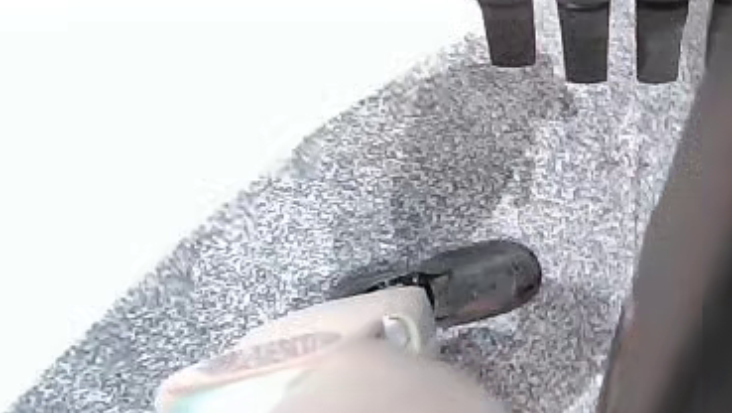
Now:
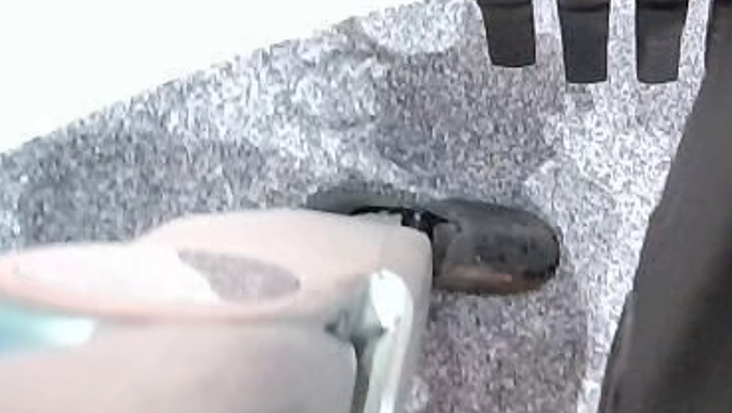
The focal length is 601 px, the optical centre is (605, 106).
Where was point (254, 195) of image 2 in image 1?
[281, 307]
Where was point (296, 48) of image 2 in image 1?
[271, 179]
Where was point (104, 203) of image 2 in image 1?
[168, 356]
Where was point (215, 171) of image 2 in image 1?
[244, 301]
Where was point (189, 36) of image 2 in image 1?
[183, 201]
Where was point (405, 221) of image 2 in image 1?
[407, 286]
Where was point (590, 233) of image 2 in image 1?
[564, 239]
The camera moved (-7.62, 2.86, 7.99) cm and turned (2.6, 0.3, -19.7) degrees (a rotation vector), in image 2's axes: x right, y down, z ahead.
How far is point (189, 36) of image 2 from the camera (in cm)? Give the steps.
Match in image 1: (183, 201)
Lens distortion: small
Corrected for the turn = (183, 201) rotated by (-2.6, -0.3, 19.7) degrees = (165, 79)
Parallax in y = 79 - 36 = 43 px
Pixels from centre = 79 - 106 = -27 px
Depth = (focal length * move down - pixels from centre * move ahead) / parallax = (601 * 2.86 - (-27) * 7.99) / 43 = (1718.86 - (-215.73)) / 43 = 1934.59 / 43 = 45.0 cm
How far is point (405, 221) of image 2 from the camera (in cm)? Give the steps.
Match in image 1: (407, 286)
Lens distortion: small
Corrected for the turn = (407, 286) rotated by (-2.6, -0.3, 19.7) degrees = (347, 237)
Parallax in x = 347 - 405 = -58 px
Pixels from centre = 347 - 605 = -258 px
Depth = (focal length * move right - pixels from centre * move ahead) / parallax = (601 * (-7.62) - (-258) * 7.99) / (-58) = (-4579.62 - (-2061.42)) / (-58) = -2518.2 / (-58) = 43.4 cm
